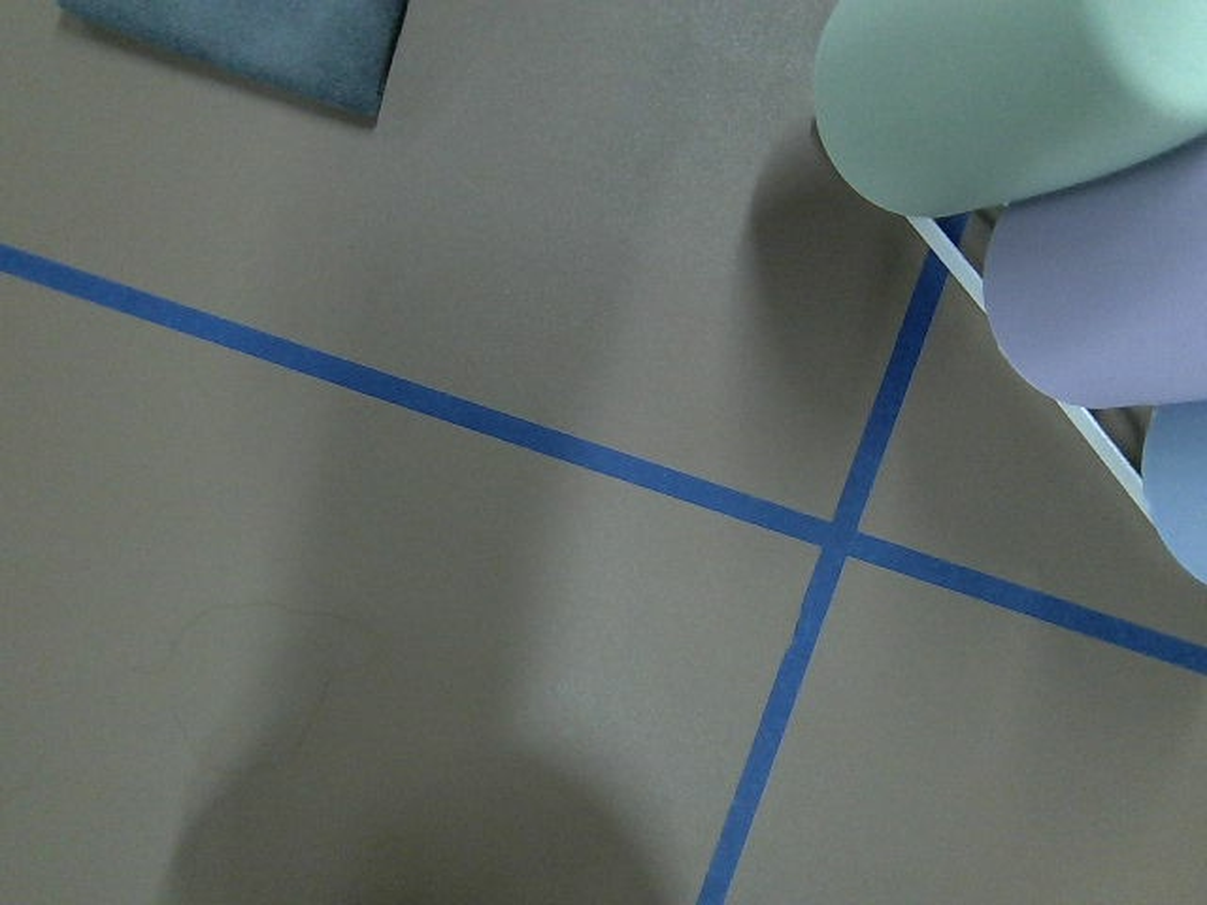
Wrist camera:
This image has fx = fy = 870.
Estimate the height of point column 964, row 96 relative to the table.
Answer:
124 millimeters
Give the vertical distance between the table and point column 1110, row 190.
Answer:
111 millimeters
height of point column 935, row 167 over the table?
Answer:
97 millimeters
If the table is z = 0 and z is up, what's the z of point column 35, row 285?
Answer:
0 millimeters
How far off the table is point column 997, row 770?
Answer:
0 millimeters
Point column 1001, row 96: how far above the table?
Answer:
133 millimeters
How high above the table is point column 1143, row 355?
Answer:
105 millimeters
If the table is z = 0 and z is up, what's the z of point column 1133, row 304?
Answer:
113 millimeters
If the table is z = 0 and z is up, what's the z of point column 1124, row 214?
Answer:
115 millimeters
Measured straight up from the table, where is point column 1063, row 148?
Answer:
132 millimeters
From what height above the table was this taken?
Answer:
327 millimeters
